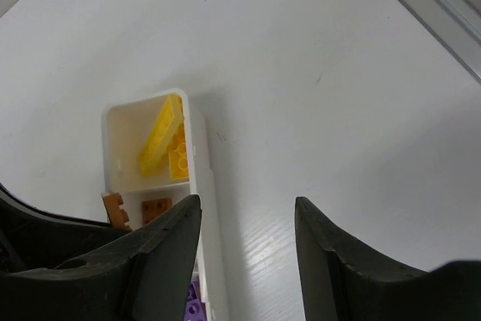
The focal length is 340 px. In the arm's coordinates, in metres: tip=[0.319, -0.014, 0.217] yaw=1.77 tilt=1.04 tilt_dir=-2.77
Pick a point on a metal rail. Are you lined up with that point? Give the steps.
Metal rail: pixel (459, 34)
Going straight down, the gripper lands at: (312, 208)
Error right in the image ≈ 0.146 m
Error up in the image ≈ 0.166 m
Image right, in the arm's axes = (cos(yaw), sin(yaw)) = (cos(1.77), sin(1.77)) = (-0.198, 0.980)
Image up, in the arm's axes = (-sin(yaw), cos(yaw)) = (-0.980, -0.198)
Move = error right × image right + error up × image up = 0.146 × (-0.198, 0.980) + 0.166 × (-0.980, -0.198) = (-0.192, 0.110) m
Goal = tip + move = (0.319, -0.014) + (-0.192, 0.110) = (0.127, 0.096) m
Distance to move = √((-0.192)² + 0.110²) = 0.221 m
Lined up (within 0.02 m)? 0.221 ≥ 0.02, so no
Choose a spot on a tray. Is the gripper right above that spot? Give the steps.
Tray: pixel (202, 183)
Going straight down, the gripper lands at: (312, 208)
Error right in the image ≈ -0.098 m
Error up in the image ≈ 0.024 m
Image right, in the arm's axes = (cos(yaw), sin(yaw)) = (cos(1.77), sin(1.77)) = (-0.198, 0.980)
Image up, in the arm's axes = (-sin(yaw), cos(yaw)) = (-0.980, -0.198)
Move = error right × image right + error up × image up = -0.098 × (-0.198, 0.980) + 0.024 × (-0.980, -0.198) = (-0.004, -0.101) m
Goal = tip + move = (0.319, -0.014) + (-0.004, -0.101) = (0.315, -0.115) m
Distance to move = √((-0.004)² + (-0.101)²) = 0.101 m
Lined up (within 0.02 m)? 0.101 ≥ 0.02, so no
